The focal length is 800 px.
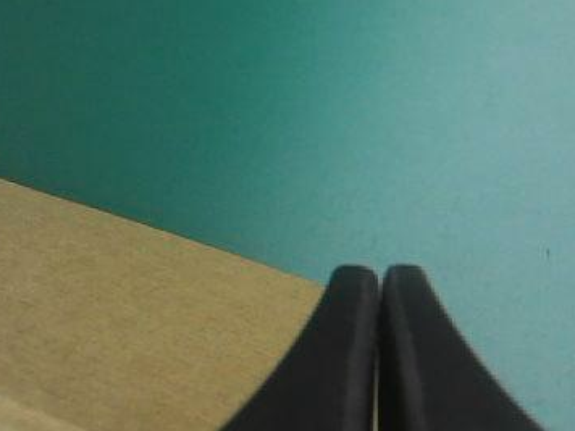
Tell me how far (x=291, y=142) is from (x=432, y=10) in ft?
0.378

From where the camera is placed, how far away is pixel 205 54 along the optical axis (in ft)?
1.460

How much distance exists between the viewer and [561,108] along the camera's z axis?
0.413m

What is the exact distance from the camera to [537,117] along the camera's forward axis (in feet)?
1.354

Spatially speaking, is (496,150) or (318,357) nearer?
(318,357)

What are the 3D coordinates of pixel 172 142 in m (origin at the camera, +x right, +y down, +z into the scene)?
(-0.061, -0.039, 0.427)

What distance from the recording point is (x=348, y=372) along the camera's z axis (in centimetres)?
9.0

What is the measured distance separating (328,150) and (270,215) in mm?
46

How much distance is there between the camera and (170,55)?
0.447m

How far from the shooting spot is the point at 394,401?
0.096 meters

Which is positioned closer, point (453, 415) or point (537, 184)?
point (453, 415)

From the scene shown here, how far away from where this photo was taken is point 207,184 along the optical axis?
0.417m

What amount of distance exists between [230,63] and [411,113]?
105mm

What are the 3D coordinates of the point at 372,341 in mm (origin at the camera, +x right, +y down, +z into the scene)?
(10, 15, 98)

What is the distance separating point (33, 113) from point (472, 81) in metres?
0.237

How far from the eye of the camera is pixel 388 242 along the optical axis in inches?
15.59

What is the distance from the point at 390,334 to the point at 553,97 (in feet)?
1.153

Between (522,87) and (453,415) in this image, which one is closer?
(453,415)

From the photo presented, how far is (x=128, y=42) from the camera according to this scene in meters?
0.452

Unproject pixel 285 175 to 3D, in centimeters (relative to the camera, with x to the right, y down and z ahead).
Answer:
(-0.1, -2.1, 41.4)

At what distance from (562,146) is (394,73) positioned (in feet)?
0.321
